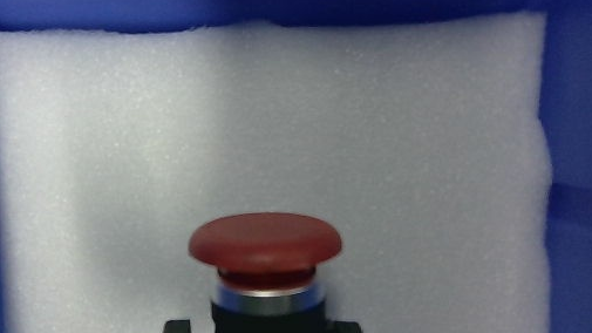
Q1. Reading the picture as a north-up map, is the red button @ <262, 251> further north than the white foam?
A1. no

Q2. If the white foam and the red button @ <262, 251> were both pushed rightward across the camera's view, which of the white foam or the red button @ <262, 251> would be in the lead?
A2. the white foam

Q3. Which sideways nudge to the white foam is the risky one with the red button @ <262, 251> nearby, right or left from the camera's view?
A3. left

Q4. In a y-up frame laid over the photo, is the y component of the offset vector from the white foam toward the red button @ <262, 251> negative or positive?
A4. negative

